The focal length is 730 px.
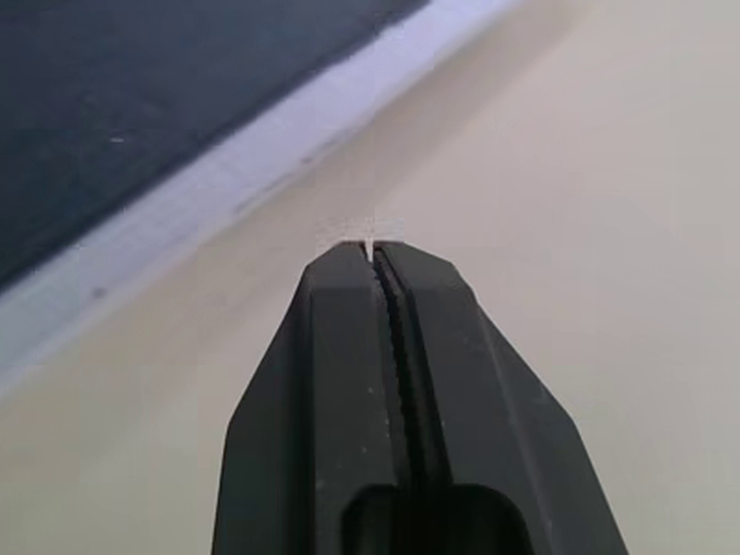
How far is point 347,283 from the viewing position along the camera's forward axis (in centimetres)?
8.1

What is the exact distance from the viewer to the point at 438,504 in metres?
0.062

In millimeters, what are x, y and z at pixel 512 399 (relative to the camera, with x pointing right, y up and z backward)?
(13, -11, -70)

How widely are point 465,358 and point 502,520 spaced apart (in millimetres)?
15

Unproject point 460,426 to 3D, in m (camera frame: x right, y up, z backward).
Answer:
(0.008, -0.013, -0.065)

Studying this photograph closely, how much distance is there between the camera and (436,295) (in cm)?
7.8

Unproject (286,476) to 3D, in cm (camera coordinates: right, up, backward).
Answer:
(-0.7, -1.7, -6.3)

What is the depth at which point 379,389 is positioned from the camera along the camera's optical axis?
67 mm

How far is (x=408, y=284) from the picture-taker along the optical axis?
3.14 inches

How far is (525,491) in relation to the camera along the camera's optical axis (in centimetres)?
6.2

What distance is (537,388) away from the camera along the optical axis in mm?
74

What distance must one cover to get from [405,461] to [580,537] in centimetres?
1.5

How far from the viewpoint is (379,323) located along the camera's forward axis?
7.8 cm

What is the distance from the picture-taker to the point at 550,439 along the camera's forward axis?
0.227 ft
